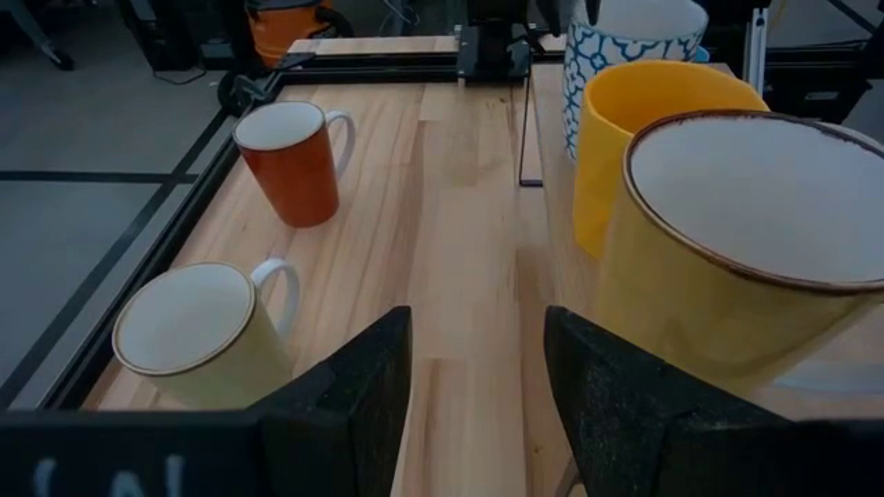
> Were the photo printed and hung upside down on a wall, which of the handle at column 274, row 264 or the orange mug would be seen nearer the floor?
the orange mug
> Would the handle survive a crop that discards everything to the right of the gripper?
yes
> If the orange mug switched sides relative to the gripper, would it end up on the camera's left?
no
